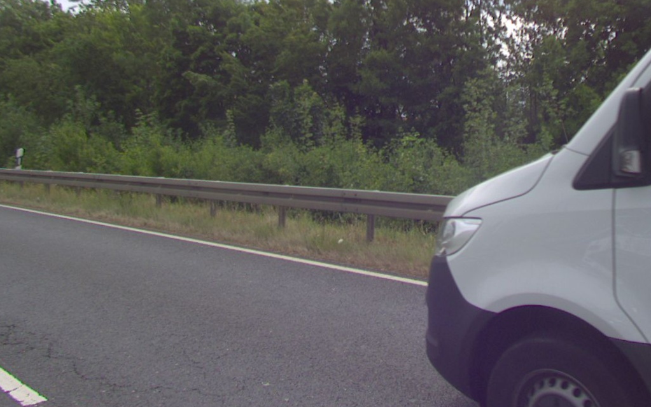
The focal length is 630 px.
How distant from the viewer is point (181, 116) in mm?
27337

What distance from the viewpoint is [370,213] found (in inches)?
324

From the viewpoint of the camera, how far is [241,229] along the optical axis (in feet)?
34.0

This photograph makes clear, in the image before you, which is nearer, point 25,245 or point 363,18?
point 25,245

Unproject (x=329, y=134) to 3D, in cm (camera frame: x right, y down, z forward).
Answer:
(8, -137, 1306)

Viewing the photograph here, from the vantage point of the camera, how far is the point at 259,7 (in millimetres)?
28877

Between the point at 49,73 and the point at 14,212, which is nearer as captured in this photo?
the point at 14,212

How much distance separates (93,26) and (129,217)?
2561 cm

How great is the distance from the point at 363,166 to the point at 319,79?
9946 millimetres

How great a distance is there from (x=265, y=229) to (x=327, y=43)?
14339 mm

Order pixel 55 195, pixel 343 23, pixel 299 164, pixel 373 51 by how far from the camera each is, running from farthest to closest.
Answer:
1. pixel 373 51
2. pixel 343 23
3. pixel 55 195
4. pixel 299 164

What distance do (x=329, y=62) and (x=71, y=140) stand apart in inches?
345

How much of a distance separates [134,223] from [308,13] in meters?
17.0

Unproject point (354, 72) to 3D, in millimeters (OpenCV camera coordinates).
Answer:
(1095, -4865, 23972)

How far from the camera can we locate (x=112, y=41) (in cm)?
3257

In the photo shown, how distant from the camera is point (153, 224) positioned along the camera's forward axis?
37.9 ft

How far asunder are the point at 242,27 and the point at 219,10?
206cm

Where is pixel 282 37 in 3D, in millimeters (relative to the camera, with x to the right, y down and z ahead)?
(-1696, -6315, 24714)

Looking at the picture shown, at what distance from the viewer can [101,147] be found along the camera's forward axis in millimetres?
21317

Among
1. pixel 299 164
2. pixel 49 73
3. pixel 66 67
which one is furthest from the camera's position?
pixel 49 73

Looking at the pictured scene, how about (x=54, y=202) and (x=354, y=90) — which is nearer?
(x=54, y=202)

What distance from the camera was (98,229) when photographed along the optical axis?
447 inches

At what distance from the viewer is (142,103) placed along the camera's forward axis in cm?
3858
